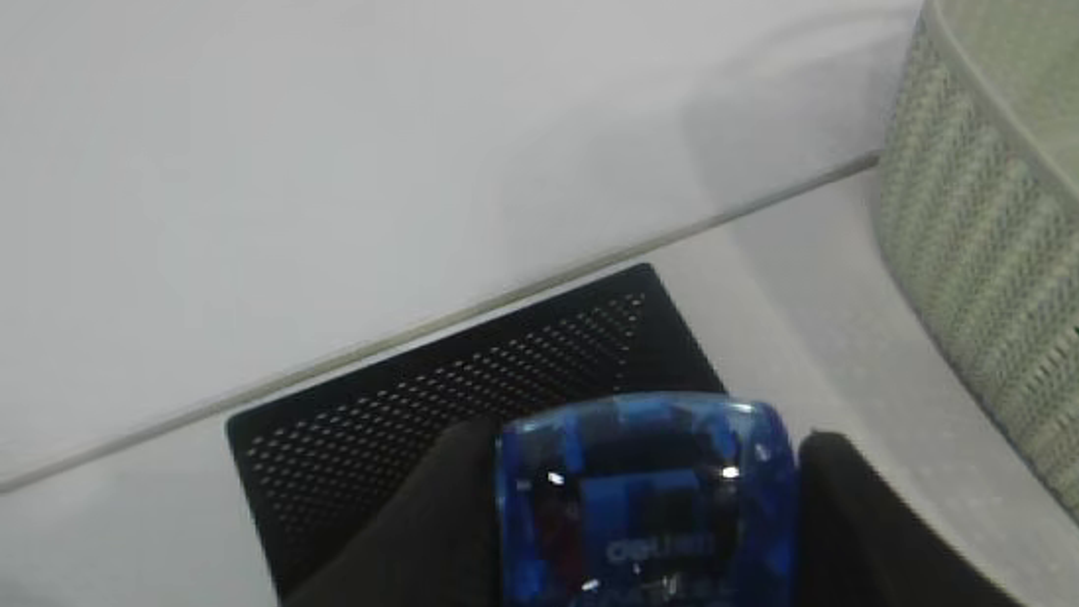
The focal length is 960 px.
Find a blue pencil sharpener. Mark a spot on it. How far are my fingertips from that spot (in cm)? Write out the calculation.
Where the fingertips would meet: pixel (648, 499), depth ≈ 12.0 cm
Blue pencil sharpener: pixel (643, 503), depth ≈ 10.2 cm
Ahead = object depth − fingertip depth = 10.2 − 12.0 = -1.8 cm
Right of the fingertips ≈ -0.1 cm
Down from the fingertips ≈ -0.4 cm
Total distance = √(ahead² + right² + down²) = √((-1.8)² + (-0.1)² + (-0.4)²) = 1.8 cm
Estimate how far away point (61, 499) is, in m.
0.236
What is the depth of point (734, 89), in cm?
34.8
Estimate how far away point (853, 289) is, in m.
0.302
